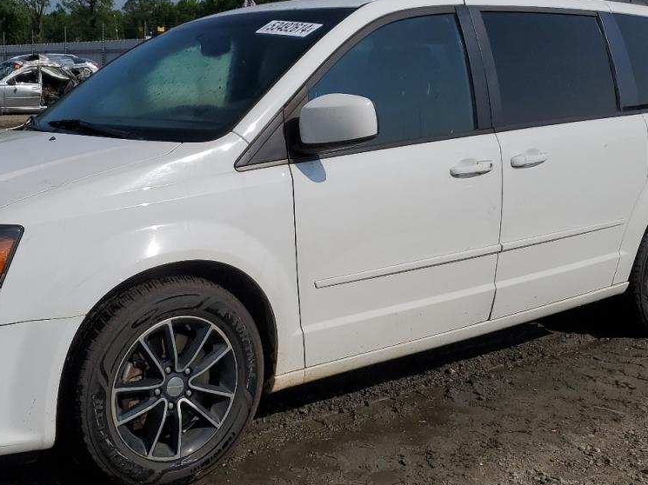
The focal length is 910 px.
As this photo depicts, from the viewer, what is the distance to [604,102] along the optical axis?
15.8ft

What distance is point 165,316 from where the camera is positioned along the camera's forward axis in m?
3.17

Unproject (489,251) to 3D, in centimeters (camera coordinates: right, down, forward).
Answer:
(75, 4, 419)

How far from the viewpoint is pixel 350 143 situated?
3624 millimetres

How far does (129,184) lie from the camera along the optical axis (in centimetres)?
313

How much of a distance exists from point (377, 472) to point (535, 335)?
2.18 meters

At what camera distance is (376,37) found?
389 cm

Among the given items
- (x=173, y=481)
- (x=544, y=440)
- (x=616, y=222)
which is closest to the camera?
(x=173, y=481)

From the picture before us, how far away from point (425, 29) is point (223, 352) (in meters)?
1.75

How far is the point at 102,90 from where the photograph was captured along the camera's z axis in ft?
13.9

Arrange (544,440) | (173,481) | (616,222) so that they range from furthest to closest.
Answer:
1. (616,222)
2. (544,440)
3. (173,481)

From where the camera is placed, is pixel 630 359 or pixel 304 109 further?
pixel 630 359

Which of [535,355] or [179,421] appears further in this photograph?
[535,355]

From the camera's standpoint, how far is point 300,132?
346 centimetres

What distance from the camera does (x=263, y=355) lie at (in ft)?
11.6

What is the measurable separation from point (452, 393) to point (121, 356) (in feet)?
6.35

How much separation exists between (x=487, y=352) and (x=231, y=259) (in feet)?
7.40

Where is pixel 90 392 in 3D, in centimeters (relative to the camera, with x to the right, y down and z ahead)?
(-79, 51, 303)

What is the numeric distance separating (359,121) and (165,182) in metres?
0.78

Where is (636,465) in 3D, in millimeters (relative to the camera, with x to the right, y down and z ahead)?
(1241, 890, 3723)

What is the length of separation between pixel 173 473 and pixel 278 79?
1.56 m

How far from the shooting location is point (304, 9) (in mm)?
4068
